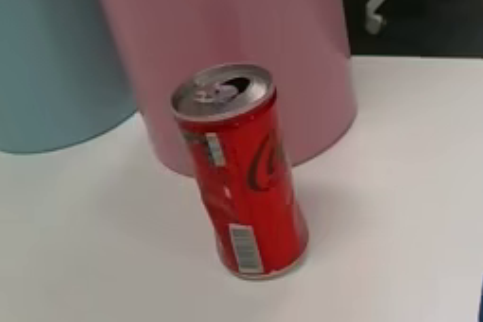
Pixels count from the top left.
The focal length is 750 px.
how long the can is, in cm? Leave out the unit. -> 11.3
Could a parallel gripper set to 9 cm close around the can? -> Yes.
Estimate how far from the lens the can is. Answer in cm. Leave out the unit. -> 35.6
